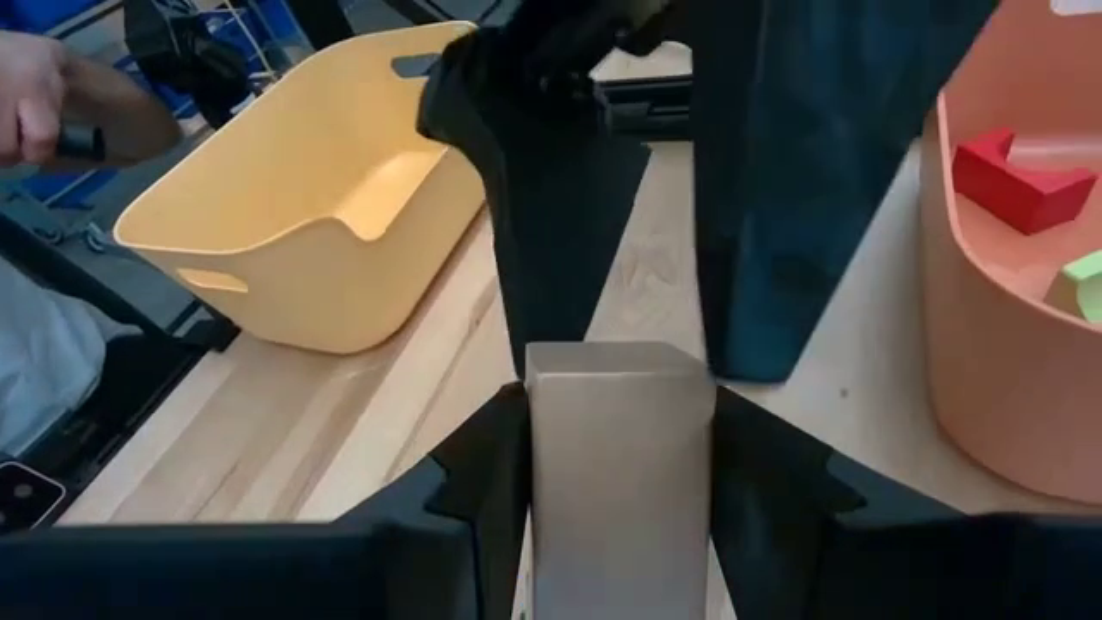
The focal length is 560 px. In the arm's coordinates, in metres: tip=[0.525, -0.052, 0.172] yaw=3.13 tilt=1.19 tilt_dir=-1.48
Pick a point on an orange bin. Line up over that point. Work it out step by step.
Orange bin: pixel (281, 240)
Where the gripper would land: (608, 406)
Offset right in the image ≈ -0.178 m
Offset up in the image ≈ 0.181 m
Image right, in the arm's axes = (cos(yaw), sin(yaw)) = (cos(3.13), sin(3.13)) = (-1.000, 0.012)
Image up, in the arm's axes = (-sin(yaw), cos(yaw)) = (-0.012, -1.000)
Move = offset right × image right + offset up × image up = -0.178 × (-1.000, 0.012) + 0.181 × (-0.012, -1.000) = (0.176, -0.183) m
Target = tip + move = (0.525, -0.052) + (0.176, -0.183) = (0.701, -0.235) m
Distance to move = √(0.176² + (-0.183)²) = 0.254 m
Lined up already (within 0.02 m)? 0.254 ≥ 0.02, so no
